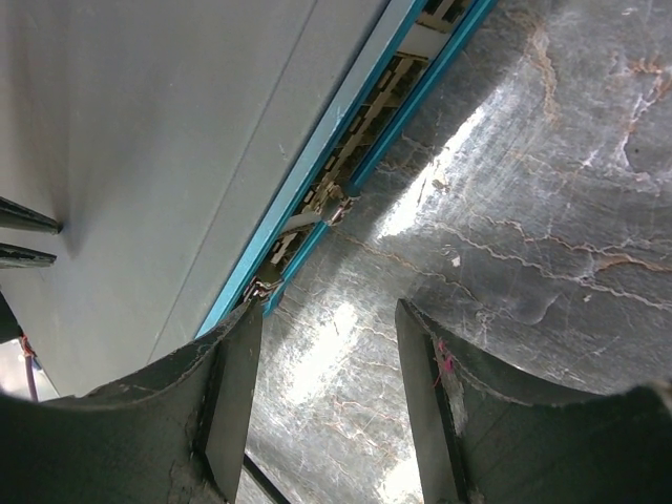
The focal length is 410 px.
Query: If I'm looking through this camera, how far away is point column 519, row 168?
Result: 118 millimeters, roughly.
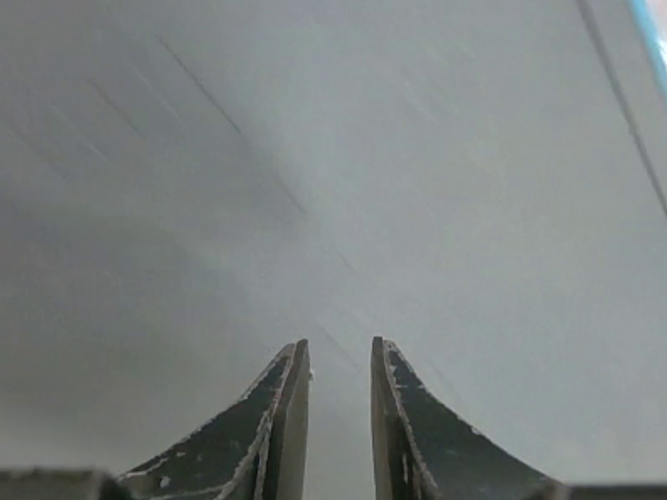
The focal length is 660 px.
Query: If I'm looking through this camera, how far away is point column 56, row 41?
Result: 151 millimeters, roughly.
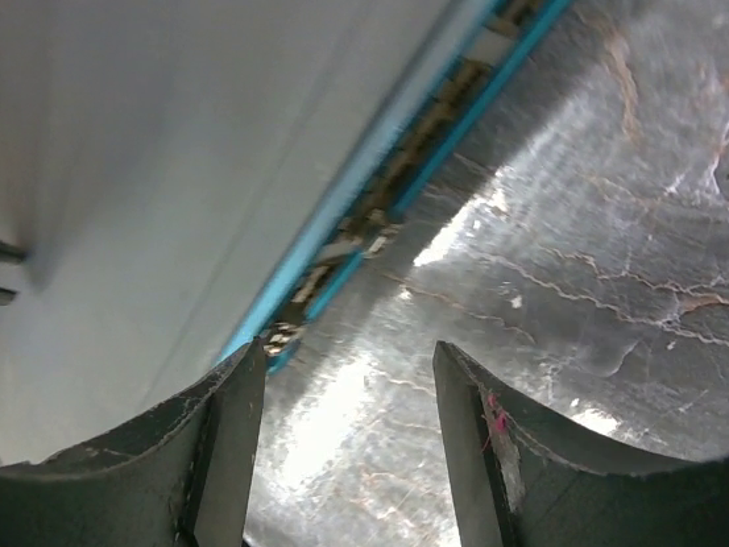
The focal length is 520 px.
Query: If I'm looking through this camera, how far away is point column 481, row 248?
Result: 150 millimeters, roughly.
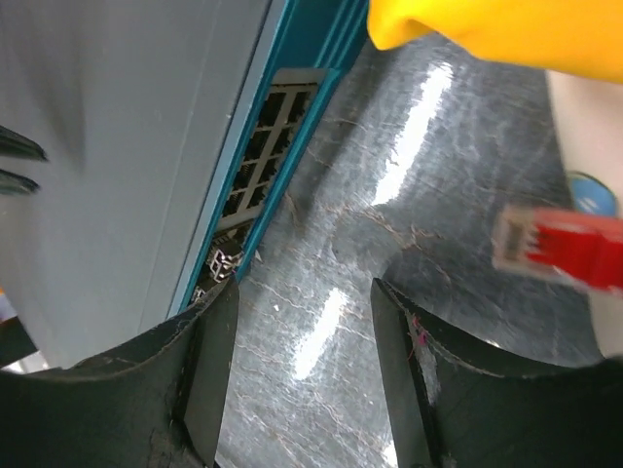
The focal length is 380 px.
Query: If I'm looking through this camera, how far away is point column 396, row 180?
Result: 134 millimeters, roughly.
